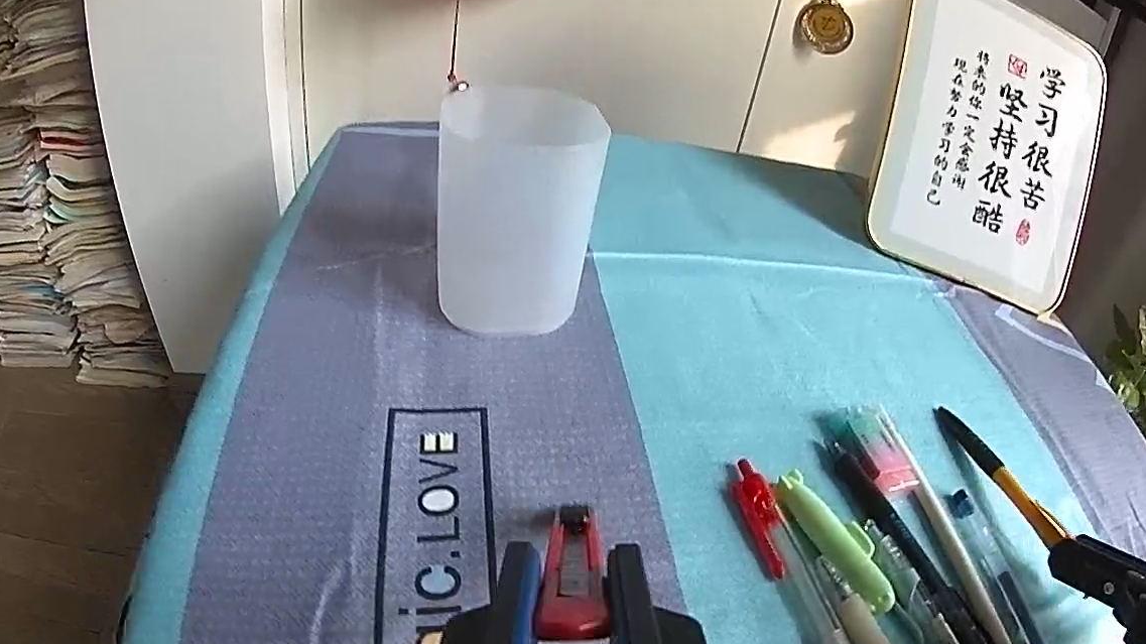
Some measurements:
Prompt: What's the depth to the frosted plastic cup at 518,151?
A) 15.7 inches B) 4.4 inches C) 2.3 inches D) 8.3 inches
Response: D)

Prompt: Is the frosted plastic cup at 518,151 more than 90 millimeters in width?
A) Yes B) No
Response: B)

